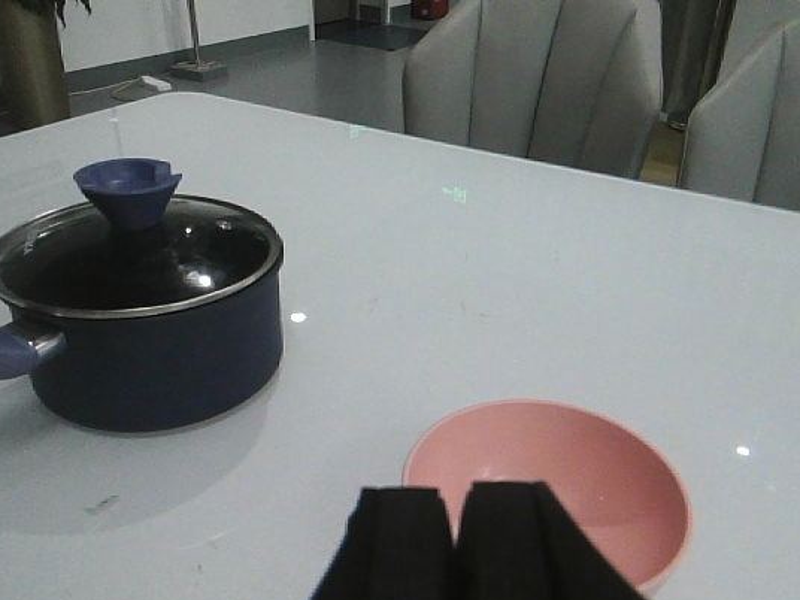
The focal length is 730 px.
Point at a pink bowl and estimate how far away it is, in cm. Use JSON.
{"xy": [626, 499], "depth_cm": 38.6}
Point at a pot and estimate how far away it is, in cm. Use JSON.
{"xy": [145, 329], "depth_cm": 40.9}
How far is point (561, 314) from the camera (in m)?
0.609
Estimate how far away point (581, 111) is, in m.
1.345
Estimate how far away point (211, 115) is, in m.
1.030
